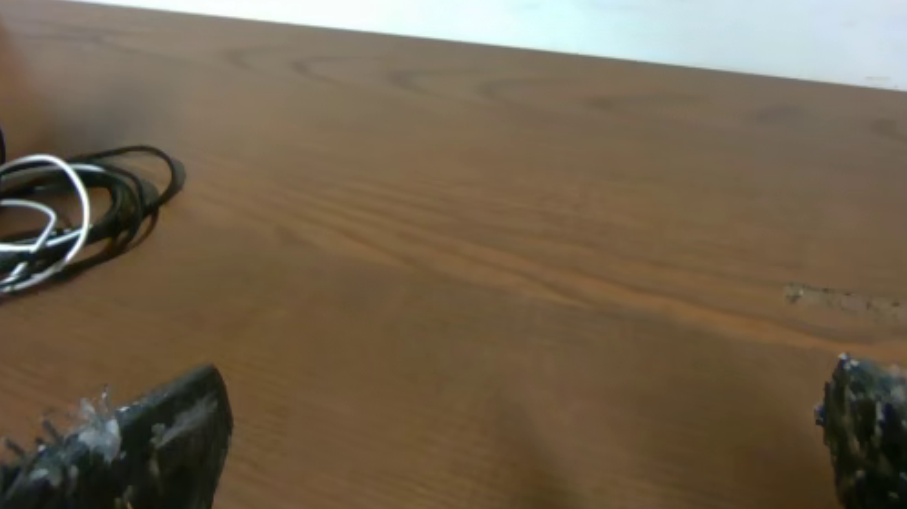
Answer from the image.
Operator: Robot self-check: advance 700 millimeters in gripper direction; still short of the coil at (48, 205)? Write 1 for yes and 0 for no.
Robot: 0
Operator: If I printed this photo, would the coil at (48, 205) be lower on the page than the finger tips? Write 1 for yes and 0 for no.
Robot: 0.
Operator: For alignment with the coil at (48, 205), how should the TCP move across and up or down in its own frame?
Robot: Shift 319 millimeters to the left and 89 millimeters down.
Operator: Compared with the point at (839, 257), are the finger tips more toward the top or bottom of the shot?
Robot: The finger tips are nearer the bottom of the shot than the point at (839, 257).
